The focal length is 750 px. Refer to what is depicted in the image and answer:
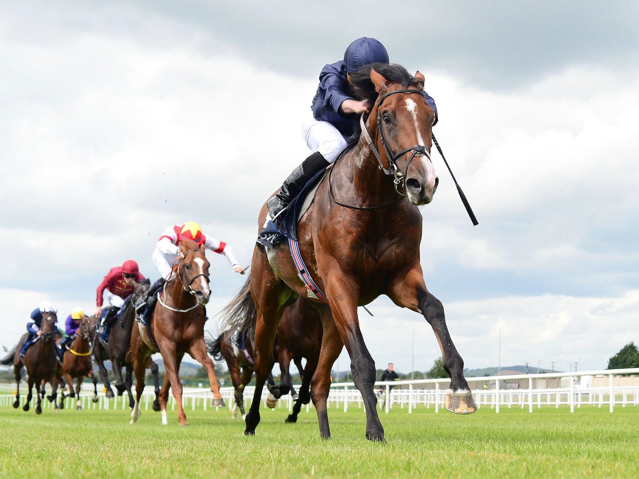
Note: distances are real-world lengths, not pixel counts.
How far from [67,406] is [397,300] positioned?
3364 cm

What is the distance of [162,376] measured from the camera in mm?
53169

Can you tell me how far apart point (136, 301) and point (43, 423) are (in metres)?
2.49

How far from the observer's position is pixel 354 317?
541cm

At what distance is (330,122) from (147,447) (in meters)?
3.18

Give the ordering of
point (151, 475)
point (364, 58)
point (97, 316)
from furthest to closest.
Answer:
point (97, 316) > point (364, 58) > point (151, 475)

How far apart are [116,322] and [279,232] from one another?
10519mm

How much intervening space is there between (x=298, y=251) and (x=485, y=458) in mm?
2882

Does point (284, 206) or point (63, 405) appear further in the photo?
point (63, 405)

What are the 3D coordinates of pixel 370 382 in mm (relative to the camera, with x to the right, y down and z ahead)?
(362, 1010, 5309)

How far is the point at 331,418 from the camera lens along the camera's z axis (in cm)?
1431

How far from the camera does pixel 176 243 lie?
12.7 meters

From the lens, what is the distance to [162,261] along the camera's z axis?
12427 mm

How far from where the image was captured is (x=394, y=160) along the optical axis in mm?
5084

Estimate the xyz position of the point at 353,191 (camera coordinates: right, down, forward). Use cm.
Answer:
(26, -36, 565)

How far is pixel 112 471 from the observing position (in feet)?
11.5

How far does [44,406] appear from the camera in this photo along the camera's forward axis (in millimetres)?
34215

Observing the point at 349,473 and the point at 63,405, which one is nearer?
the point at 349,473

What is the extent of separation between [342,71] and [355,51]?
25cm

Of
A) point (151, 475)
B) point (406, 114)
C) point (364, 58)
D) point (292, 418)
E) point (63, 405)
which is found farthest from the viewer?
point (63, 405)

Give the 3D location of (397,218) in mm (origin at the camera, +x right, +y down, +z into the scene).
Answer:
(576, -154, 5526)

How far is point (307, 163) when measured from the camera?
6.44 m

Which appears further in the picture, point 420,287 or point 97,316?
point 97,316
